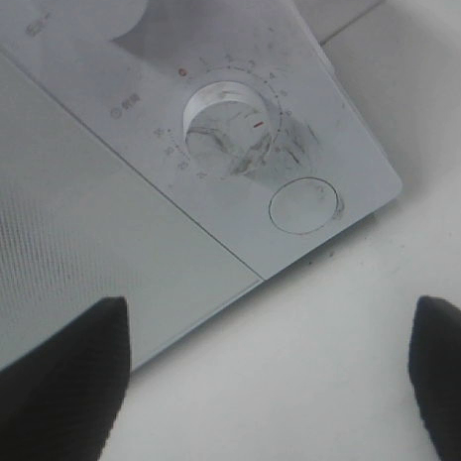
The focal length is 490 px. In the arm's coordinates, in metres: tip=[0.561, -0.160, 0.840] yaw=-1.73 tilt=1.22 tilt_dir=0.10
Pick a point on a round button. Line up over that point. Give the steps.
Round button: pixel (301, 204)
Where the gripper would land: (436, 458)
Offset right in the picture ≈ -0.025 m
Offset up in the picture ≈ 0.112 m
Picture right, in the arm's axes = (cos(yaw), sin(yaw)) = (cos(-1.73), sin(-1.73)) = (-0.159, -0.987)
Picture up, in the arm's axes = (-sin(yaw), cos(yaw)) = (0.987, -0.159)
Move = offset right · picture right + offset up · picture up = -0.025 · (-0.159, -0.987) + 0.112 · (0.987, -0.159) = (0.115, 0.007) m
Target = tip + move = (0.561, -0.160) + (0.115, 0.007) = (0.676, -0.153) m
Length of the move = √(0.115² + 0.007²) = 0.115 m
Lined up before the move (within 0.02 m)? 0.115 ≥ 0.02, so no
